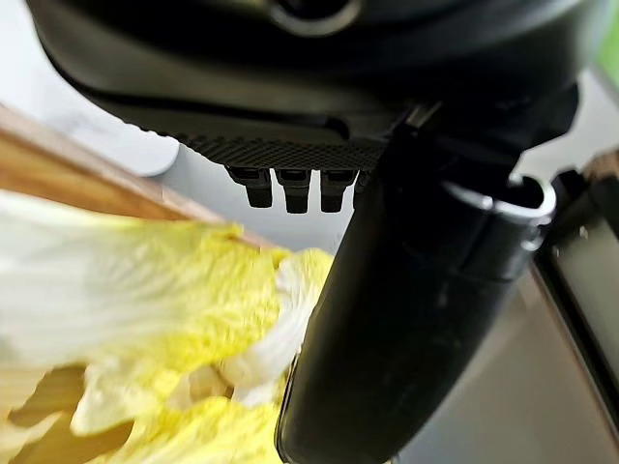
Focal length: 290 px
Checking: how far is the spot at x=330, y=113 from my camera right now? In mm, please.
55 mm

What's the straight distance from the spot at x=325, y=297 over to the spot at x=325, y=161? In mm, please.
38 mm

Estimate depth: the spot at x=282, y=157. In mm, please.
80 mm

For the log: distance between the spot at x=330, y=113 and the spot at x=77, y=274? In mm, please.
131 mm

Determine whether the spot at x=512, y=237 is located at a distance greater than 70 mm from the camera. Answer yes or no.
no

